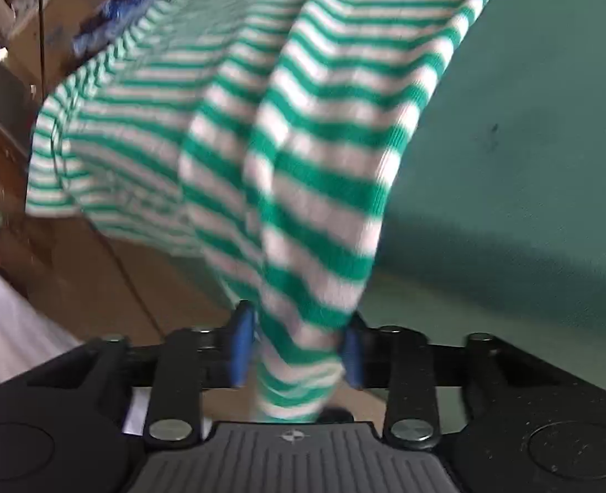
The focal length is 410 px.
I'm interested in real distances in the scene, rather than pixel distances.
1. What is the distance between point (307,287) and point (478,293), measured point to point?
5 cm
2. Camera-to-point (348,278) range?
12 cm
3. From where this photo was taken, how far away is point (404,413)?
6 cm
